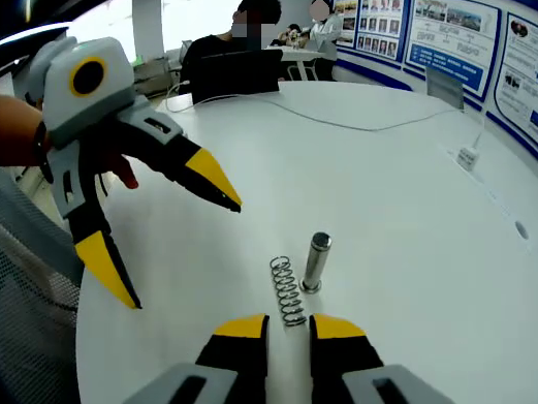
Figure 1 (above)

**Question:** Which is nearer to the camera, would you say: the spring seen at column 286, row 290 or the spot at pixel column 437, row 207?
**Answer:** the spring seen at column 286, row 290

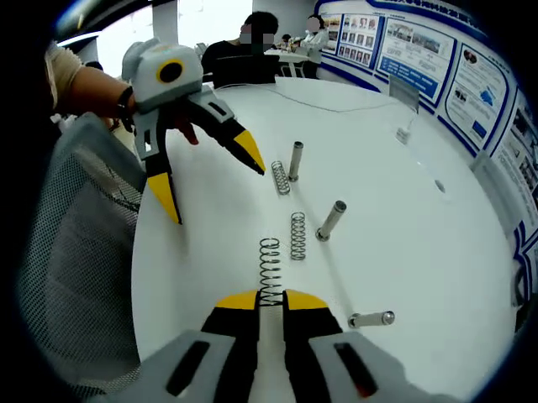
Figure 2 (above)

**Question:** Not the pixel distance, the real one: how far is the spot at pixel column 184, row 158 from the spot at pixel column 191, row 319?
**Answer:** 9.4 inches

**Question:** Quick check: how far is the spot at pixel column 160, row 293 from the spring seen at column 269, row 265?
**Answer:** 4.7 inches

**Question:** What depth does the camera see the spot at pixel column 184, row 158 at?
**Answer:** 10.2 inches

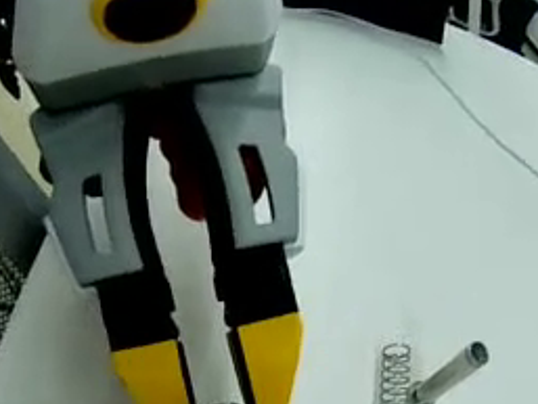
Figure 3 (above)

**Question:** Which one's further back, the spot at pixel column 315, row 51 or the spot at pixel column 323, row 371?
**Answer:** the spot at pixel column 315, row 51

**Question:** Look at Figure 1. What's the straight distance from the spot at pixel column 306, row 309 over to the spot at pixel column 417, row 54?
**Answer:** 113.4 inches

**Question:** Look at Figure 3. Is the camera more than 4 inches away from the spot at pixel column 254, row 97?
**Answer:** yes

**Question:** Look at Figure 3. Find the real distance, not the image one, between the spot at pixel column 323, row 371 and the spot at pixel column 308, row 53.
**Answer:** 13.5 inches

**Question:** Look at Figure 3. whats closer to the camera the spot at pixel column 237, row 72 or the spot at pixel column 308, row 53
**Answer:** the spot at pixel column 237, row 72

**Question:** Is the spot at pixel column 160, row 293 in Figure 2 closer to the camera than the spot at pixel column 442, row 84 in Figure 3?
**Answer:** yes

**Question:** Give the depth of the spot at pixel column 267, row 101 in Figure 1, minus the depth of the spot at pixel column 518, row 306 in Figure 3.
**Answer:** 7.4 inches

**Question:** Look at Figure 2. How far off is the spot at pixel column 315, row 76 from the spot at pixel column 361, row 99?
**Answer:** 82.3 inches

